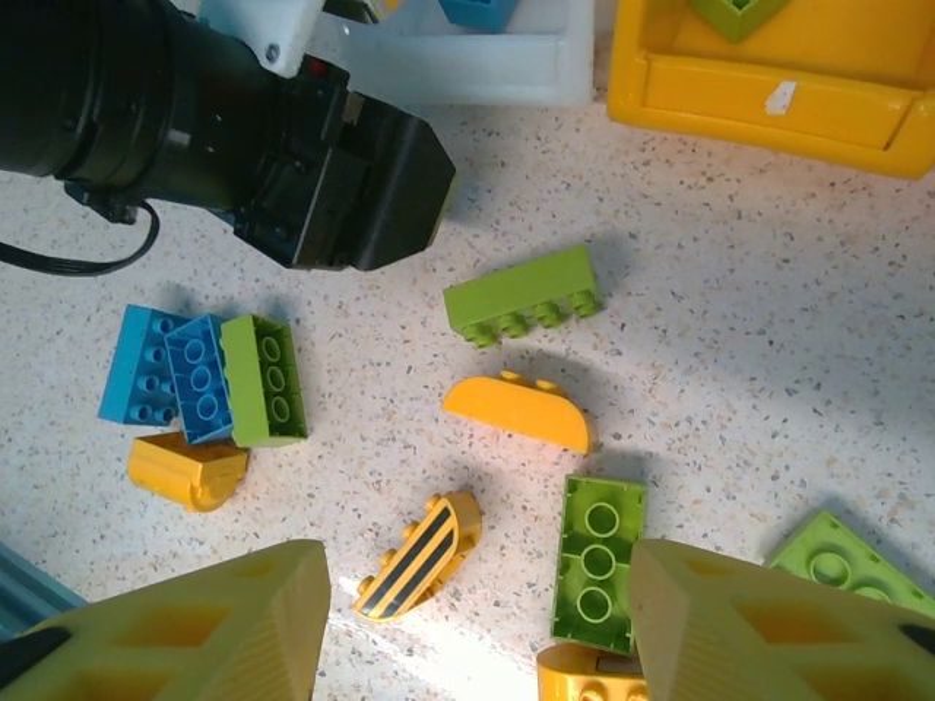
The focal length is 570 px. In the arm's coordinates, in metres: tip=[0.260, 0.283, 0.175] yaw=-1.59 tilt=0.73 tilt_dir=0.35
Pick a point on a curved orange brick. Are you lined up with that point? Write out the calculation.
Curved orange brick: pixel (519, 412)
Spot straight below the gripper: (591, 515)
Error right in the image ≈ -0.025 m
Error up in the image ≈ 0.041 m
Image right, in the arm's axes = (cos(yaw), sin(yaw)) = (cos(-1.59), sin(-1.59)) = (-0.019, -1.000)
Image up, in the arm's axes = (-sin(yaw), cos(yaw)) = (1.000, -0.019)
Move = error right · image right + error up · image up = -0.025 · (-0.019, -1.000) + 0.041 · (1.000, -0.019) = (0.041, 0.024) m
Goal = tip + move = (0.260, 0.283) + (0.041, 0.024) = (0.301, 0.307) m
Distance to move = √(0.041² + 0.024²) = 0.048 m
Lined up (within 0.02 m)? 0.048 ≥ 0.02, so no
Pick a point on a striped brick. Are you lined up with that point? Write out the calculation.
Striped brick: pixel (421, 555)
Spot straight below the gripper: (591, 515)
Error right in the image ≈ -0.069 m
Error up in the image ≈ -0.016 m
Image right, in the arm's axes = (cos(yaw), sin(yaw)) = (cos(-1.59), sin(-1.59)) = (-0.019, -1.000)
Image up, in the arm's axes = (-sin(yaw), cos(yaw)) = (1.000, -0.019)
Move = error right · image right + error up · image up = -0.069 · (-0.019, -1.000) + (-0.016) · (1.000, -0.019) = (-0.015, 0.069) m
Goal = tip + move = (0.260, 0.283) + (-0.015, 0.069) = (0.245, 0.352) m
Distance to move = √((-0.015)² + 0.069²) = 0.071 m
Lined up (within 0.02 m)? 0.071 ≥ 0.02, so no
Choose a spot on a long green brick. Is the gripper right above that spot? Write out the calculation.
Long green brick: pixel (523, 291)
Spot straight below the gripper: (591, 515)
Error right in the image ≈ -0.021 m
Error up in the image ≈ 0.091 m
Image right, in the arm's axes = (cos(yaw), sin(yaw)) = (cos(-1.59), sin(-1.59)) = (-0.019, -1.000)
Image up, in the arm's axes = (-sin(yaw), cos(yaw)) = (1.000, -0.019)
Move = error right · image right + error up · image up = -0.021 · (-0.019, -1.000) + 0.091 · (1.000, -0.019) = (0.091, 0.019) m
Goal = tip + move = (0.260, 0.283) + (0.091, 0.019) = (0.351, 0.302) m
Distance to move = √(0.091² + 0.019²) = 0.093 m
Lined up (within 0.02 m)? 0.093 ≥ 0.02, so no
